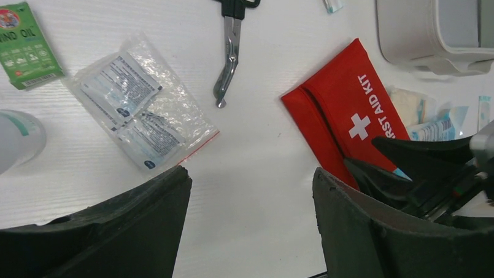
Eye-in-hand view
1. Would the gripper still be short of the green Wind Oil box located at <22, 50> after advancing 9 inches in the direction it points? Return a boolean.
False
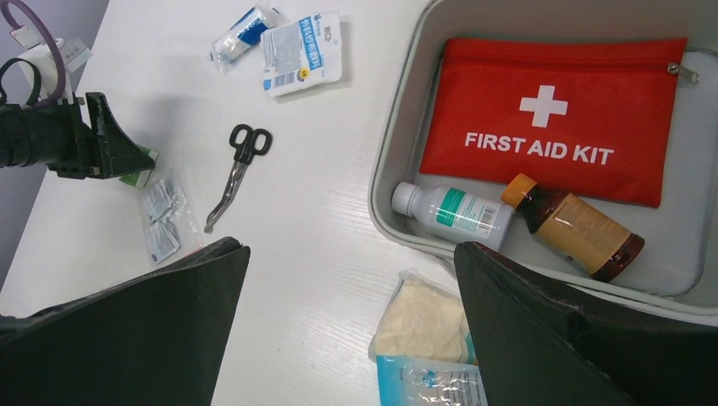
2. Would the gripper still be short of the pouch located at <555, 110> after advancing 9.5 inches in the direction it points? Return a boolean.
False
